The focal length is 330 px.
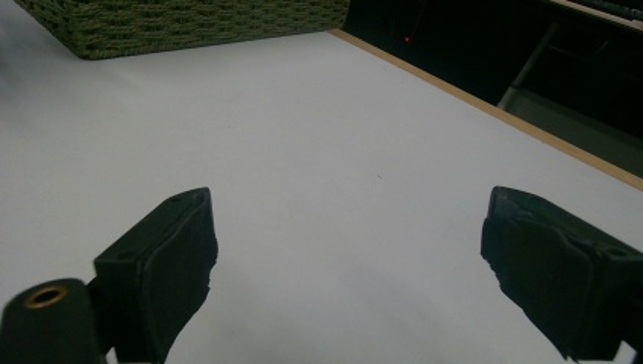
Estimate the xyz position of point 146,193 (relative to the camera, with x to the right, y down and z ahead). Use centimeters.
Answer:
(-10.1, 0.7, 18.9)

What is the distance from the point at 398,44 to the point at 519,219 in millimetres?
2032

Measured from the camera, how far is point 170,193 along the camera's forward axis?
19.4 cm

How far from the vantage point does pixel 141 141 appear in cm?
22.1

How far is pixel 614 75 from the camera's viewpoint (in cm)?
126.5

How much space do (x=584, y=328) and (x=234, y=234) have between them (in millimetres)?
155

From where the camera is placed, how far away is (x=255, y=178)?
0.221 meters

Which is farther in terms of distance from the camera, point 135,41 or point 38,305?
point 135,41

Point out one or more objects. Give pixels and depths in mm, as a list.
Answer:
- basket (182, 26): 330 mm

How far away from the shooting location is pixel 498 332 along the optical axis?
0.570 ft

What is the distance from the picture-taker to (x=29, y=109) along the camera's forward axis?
0.220 metres

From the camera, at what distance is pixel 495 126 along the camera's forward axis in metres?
0.376

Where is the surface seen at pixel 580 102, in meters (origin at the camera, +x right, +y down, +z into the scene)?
(1.076, -0.330, 1.357)

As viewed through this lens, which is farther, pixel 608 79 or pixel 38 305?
pixel 608 79

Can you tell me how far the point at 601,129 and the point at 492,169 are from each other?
145.8 centimetres

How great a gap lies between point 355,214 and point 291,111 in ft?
0.416

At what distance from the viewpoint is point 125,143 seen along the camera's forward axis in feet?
0.711

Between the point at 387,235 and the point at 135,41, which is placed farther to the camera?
the point at 135,41
